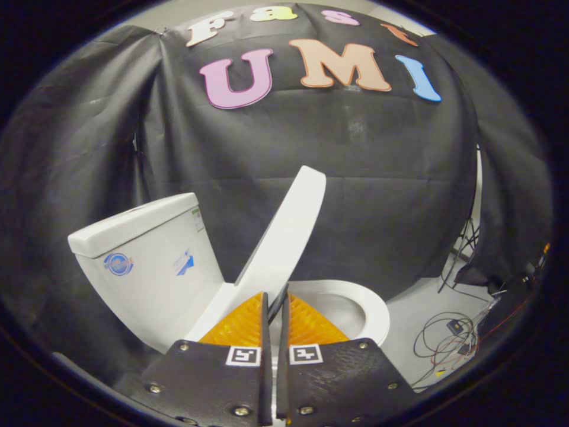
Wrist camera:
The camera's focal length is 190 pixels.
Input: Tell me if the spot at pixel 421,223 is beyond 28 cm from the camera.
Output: yes
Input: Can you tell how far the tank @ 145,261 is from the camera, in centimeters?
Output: 27.4 cm
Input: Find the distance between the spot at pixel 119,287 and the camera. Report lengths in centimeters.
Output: 20.3 cm
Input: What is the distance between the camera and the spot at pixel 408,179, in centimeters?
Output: 62.8 cm
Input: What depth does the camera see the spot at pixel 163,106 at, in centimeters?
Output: 63.4 cm
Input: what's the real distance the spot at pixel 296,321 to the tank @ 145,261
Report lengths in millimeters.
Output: 313 mm
